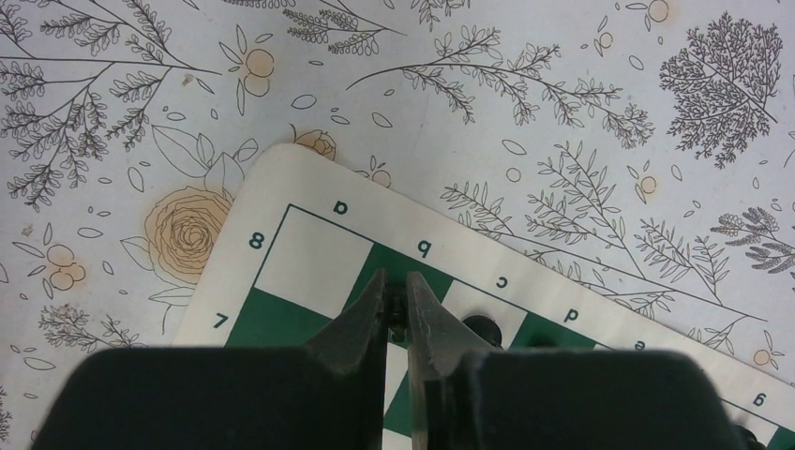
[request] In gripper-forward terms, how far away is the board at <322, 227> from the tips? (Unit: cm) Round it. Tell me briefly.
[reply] 2 cm in the pointing direction.
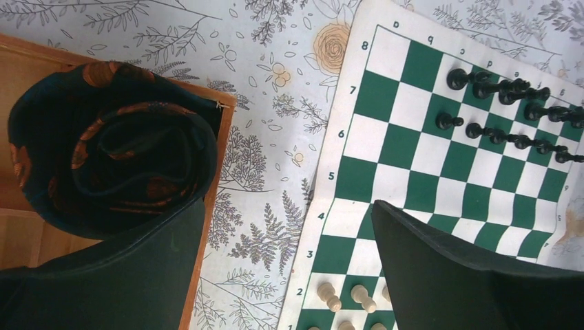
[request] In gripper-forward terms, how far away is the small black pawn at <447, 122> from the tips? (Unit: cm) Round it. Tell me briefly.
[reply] 13 cm in the pointing direction.
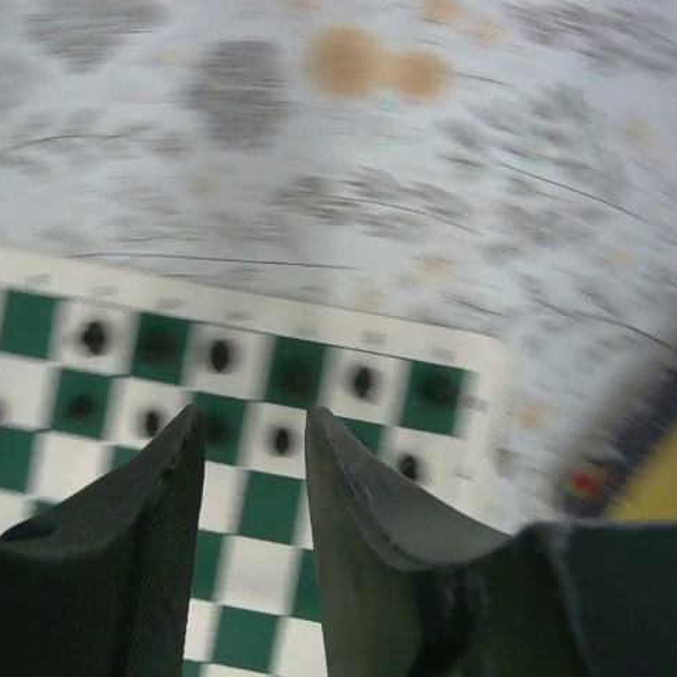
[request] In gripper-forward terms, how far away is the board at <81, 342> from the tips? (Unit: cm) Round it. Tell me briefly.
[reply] 13 cm in the pointing direction.
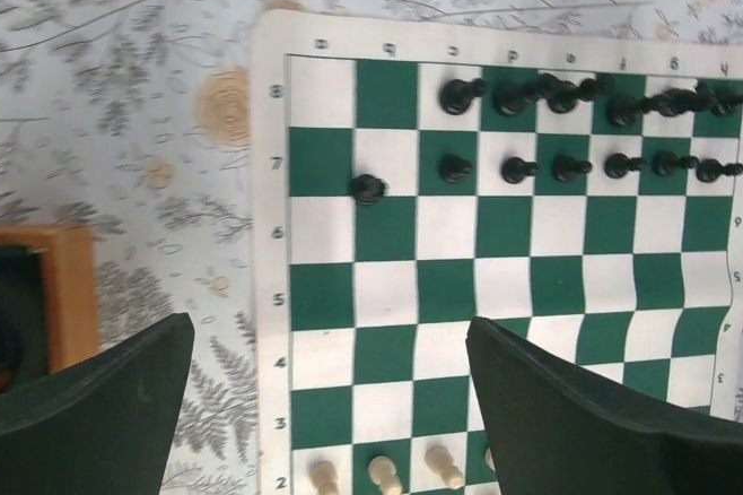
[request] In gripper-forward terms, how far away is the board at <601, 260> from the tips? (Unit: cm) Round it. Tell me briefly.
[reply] 12 cm in the pointing direction.
